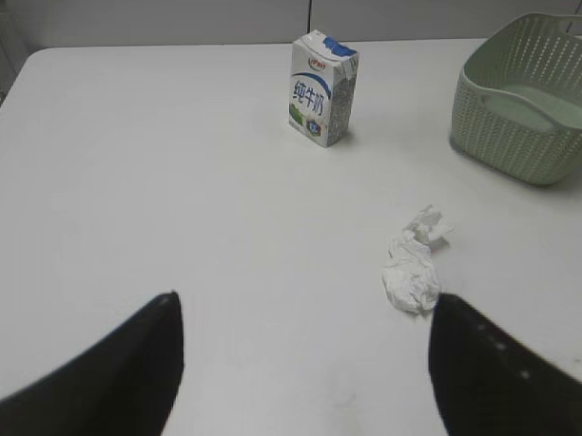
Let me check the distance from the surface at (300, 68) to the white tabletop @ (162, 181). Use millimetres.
~187 millimetres
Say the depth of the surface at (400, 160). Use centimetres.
That's 51.4 centimetres.
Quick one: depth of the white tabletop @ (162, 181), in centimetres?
48.4 centimetres, roughly.
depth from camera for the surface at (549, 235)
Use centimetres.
Estimated at 45.1 centimetres.
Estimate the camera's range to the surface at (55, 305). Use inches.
It's roughly 15.4 inches from the lens.
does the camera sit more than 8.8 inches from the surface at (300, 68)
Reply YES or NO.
YES
